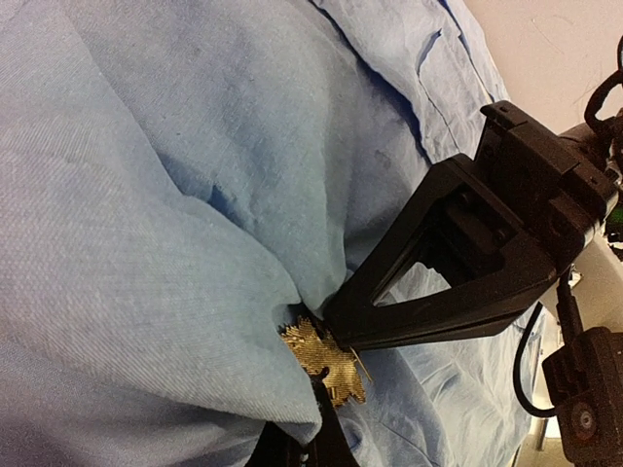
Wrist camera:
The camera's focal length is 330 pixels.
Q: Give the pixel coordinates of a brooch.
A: (327,358)
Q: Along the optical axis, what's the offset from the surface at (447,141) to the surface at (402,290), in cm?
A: -7.6 cm
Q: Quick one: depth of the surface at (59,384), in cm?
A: 6.2 cm
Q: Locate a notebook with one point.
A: I don't see the notebook anywhere in the frame.
